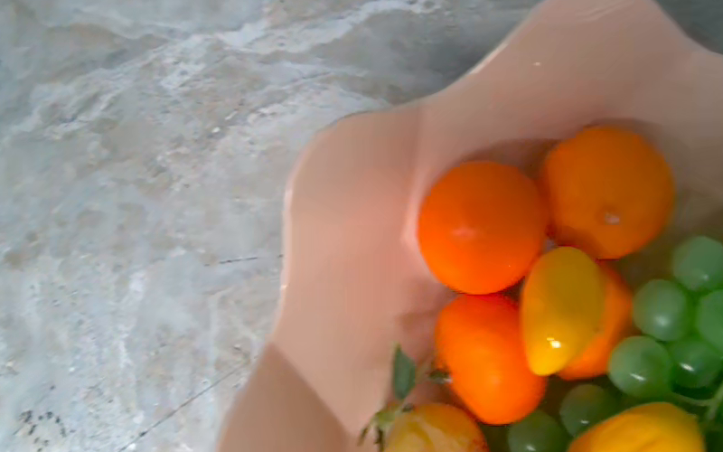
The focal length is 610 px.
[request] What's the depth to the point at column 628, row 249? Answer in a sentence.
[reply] It's about 20.5 cm away.
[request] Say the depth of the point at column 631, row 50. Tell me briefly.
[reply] 19.6 cm.
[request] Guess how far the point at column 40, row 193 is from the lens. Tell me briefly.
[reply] About 25.3 cm.
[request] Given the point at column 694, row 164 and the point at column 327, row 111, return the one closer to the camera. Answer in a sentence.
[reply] The point at column 694, row 164 is closest.
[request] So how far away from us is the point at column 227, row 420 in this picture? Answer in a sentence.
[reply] The camera is 18.1 cm from the point at column 227, row 420.
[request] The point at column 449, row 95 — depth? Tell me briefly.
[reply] Roughly 20.1 cm.
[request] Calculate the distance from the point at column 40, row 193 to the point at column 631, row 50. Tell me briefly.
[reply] Straight line: 23.2 cm.
